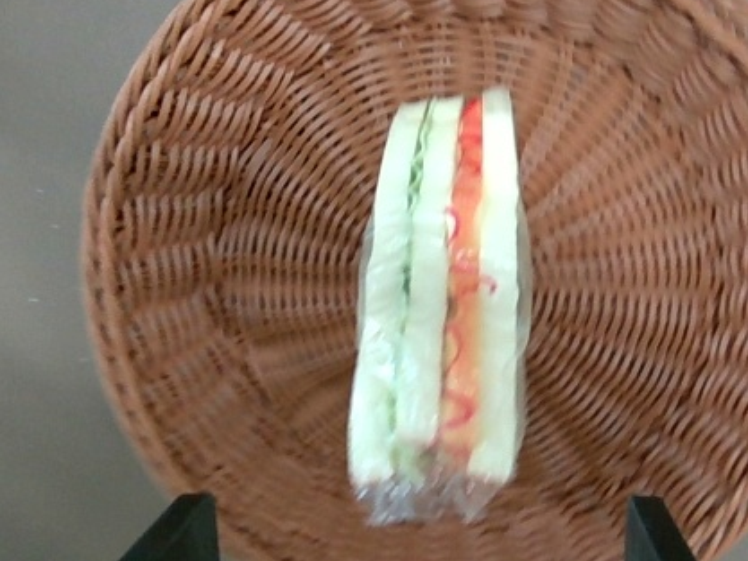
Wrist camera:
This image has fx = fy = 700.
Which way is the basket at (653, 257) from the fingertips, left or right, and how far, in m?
0.086 m right.
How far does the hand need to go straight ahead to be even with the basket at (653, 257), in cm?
About 13.7 cm.
